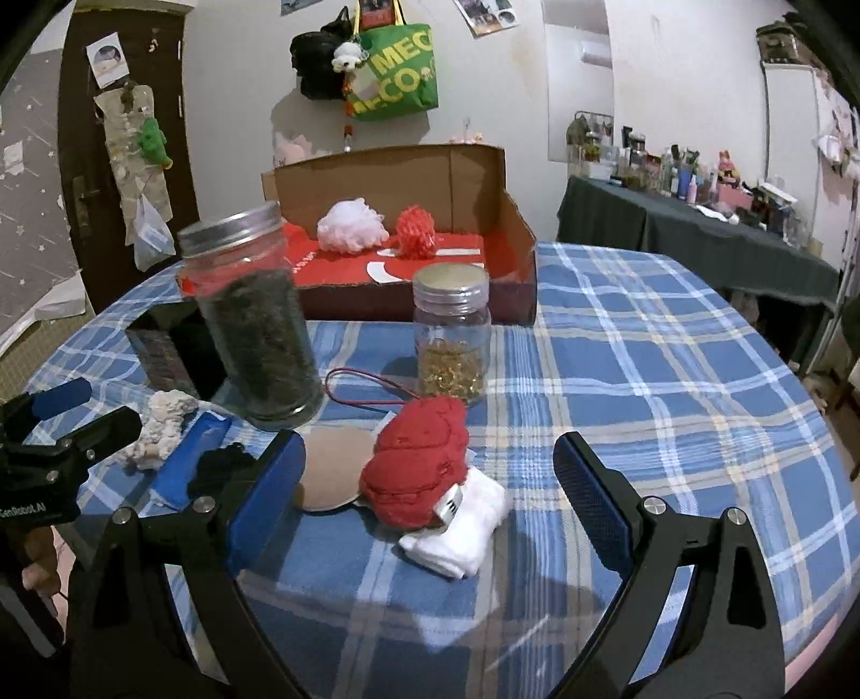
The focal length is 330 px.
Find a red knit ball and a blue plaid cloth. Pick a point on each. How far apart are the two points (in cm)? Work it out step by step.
Red knit ball: pixel (416, 229), depth: about 38.5 cm
Blue plaid cloth: pixel (634, 355), depth: about 22.5 cm
Gap across the image: about 22.9 cm
Depth gap = 38.5 - 22.5 = 16.0 cm
Distance = sqrt(gap across the image^2 + depth gap^2) = sqrt(22.9^2 + 16.0^2) = 27.9 cm
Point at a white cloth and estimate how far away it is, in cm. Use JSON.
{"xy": [455, 551], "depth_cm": 10.6}
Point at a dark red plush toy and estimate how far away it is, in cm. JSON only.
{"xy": [419, 452], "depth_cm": 12.2}
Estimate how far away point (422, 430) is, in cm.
13.5
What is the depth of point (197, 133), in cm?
114.8
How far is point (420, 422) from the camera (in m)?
0.140
